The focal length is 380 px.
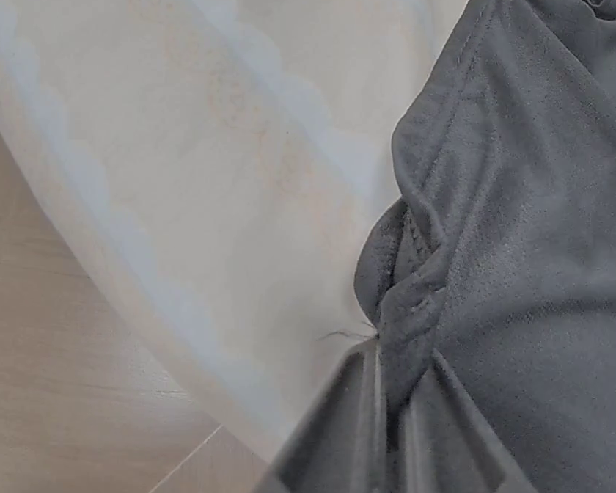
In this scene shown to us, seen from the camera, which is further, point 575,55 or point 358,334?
point 575,55

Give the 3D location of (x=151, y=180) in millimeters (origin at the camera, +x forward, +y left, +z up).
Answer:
(122, 52, 19)

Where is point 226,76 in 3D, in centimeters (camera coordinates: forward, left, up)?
(13.0, 3.1, 6.0)

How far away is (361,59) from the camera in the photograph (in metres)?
0.139

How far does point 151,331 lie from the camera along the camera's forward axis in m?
0.122

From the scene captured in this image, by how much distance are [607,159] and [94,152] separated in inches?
8.08

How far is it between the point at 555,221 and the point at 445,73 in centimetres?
7.4

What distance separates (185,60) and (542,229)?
0.478ft

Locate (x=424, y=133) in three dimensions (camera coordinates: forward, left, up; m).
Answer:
(0.126, -0.041, 0.039)

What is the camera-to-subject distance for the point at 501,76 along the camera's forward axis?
0.133 meters

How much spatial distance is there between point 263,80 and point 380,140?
0.049m

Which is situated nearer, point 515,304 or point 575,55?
point 515,304

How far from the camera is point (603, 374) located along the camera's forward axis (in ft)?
0.388

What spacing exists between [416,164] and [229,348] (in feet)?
0.275

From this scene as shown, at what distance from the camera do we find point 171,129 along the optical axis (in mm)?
125

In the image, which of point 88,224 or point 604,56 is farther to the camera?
point 604,56

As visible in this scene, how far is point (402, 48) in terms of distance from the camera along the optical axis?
0.143 m

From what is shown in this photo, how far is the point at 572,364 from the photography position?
0.117 m

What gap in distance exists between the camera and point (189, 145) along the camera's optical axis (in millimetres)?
125

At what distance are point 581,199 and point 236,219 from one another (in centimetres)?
13.2

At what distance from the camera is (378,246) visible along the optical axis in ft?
0.389
